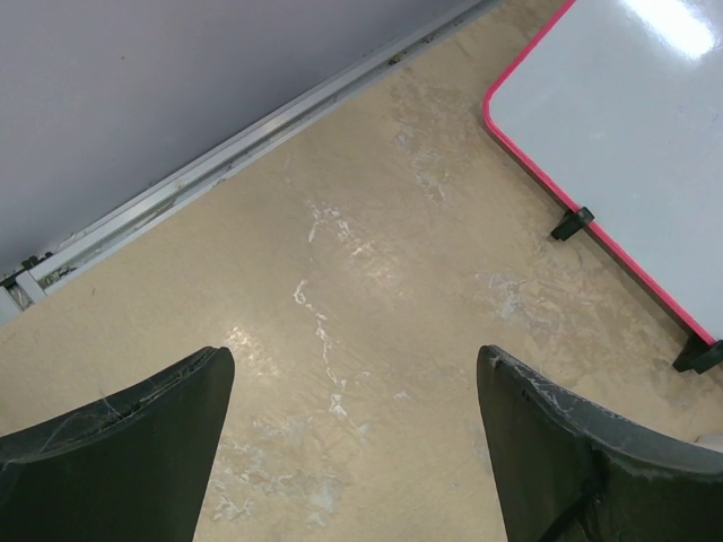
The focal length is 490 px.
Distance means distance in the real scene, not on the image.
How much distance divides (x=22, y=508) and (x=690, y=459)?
0.087m

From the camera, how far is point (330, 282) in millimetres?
377

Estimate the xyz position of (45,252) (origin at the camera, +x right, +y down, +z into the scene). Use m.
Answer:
(-0.249, -0.015, 0.388)

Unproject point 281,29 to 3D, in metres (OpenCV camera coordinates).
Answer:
(-0.060, -0.183, 0.370)

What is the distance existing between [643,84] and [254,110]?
1.039 feet

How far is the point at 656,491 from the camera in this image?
5.4cm

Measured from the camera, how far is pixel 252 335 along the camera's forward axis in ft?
1.170

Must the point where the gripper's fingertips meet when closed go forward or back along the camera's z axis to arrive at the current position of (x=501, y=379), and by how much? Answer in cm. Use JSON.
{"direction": "back", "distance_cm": 2.9}

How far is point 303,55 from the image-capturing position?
0.414 meters

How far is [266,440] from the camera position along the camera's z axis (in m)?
0.338

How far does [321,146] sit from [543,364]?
0.255m

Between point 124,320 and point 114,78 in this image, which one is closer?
point 114,78

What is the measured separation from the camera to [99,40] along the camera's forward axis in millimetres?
276

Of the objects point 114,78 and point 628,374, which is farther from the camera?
point 628,374

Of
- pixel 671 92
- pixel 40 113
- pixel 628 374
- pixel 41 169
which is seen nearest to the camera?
pixel 40 113

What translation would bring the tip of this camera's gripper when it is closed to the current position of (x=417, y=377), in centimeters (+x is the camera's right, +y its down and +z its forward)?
(4.5, 5.4, 21.8)

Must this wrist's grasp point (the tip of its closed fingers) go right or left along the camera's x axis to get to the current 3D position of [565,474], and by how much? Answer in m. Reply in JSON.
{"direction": "right", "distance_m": 0.037}

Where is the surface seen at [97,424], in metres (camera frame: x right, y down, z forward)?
(-0.046, 0.026, 0.085)

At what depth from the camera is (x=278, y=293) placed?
0.369 m

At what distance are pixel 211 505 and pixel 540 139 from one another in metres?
0.372

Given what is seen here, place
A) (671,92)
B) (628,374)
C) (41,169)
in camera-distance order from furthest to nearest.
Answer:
(628,374) > (671,92) > (41,169)

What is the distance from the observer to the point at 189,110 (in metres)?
0.375

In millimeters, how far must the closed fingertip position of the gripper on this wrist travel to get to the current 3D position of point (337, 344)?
218

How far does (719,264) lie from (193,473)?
1.330ft

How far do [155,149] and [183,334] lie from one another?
14.9 centimetres

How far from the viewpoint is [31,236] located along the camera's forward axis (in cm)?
36.3
